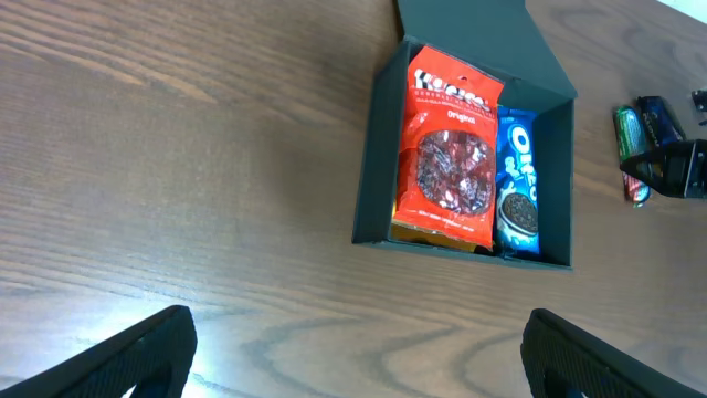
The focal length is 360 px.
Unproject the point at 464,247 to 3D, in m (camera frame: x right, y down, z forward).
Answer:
(0.103, 0.046, 0.344)

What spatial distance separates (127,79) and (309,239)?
0.216 m

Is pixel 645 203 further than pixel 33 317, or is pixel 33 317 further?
pixel 645 203

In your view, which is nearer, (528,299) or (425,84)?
(425,84)

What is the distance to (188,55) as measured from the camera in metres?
0.332

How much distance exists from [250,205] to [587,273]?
1.361ft

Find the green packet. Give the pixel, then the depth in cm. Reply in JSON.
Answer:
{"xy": [628, 132], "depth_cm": 48.8}

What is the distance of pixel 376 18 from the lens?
1.319 ft

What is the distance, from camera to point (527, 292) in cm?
41.6

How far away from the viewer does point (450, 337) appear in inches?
14.85

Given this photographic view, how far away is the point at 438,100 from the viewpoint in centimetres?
31.6

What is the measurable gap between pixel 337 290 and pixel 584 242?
32.9 centimetres

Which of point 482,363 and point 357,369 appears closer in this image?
point 357,369

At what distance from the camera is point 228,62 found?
0.343 metres

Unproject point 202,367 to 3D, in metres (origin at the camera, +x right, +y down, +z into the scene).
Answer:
(-0.130, 0.143, 0.302)

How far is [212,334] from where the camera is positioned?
308mm

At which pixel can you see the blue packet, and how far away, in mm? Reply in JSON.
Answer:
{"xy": [661, 114], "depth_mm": 501}

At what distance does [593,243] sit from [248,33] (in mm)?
480

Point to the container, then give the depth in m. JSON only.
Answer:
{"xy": [373, 160], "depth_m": 0.348}

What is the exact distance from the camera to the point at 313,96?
0.366 m
